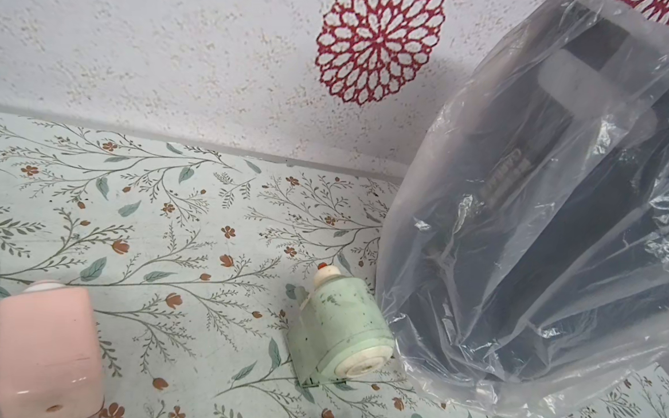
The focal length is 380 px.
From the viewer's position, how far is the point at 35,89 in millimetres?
413

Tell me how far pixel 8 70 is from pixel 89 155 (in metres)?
0.14

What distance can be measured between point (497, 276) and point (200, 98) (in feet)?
1.29

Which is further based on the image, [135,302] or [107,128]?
[107,128]

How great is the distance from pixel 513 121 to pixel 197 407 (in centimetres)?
30.5

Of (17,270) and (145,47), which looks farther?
(145,47)

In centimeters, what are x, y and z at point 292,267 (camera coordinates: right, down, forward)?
(-4.9, 6.0, 41.1)

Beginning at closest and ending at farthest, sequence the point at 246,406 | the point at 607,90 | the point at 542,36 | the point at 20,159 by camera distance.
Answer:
the point at 607,90 → the point at 246,406 → the point at 542,36 → the point at 20,159

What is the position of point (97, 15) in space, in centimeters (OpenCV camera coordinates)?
(-25.7, -19.6, 39.6)

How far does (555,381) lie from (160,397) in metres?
0.32

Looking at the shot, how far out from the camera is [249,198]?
17.91 inches

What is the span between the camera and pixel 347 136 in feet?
2.01

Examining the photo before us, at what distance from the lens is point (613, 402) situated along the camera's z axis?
1.628ft

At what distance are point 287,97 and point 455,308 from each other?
13.48 inches

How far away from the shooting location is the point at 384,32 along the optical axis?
0.53 meters

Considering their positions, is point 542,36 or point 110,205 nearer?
point 542,36

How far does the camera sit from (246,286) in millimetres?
367

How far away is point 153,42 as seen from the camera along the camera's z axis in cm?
43.3

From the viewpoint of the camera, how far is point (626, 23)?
0.867ft

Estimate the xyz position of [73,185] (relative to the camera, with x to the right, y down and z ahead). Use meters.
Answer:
(-0.266, -0.023, 0.354)

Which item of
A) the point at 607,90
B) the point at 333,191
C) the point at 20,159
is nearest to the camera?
the point at 607,90

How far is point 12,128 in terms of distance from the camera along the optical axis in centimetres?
36.6

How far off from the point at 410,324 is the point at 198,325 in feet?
0.61
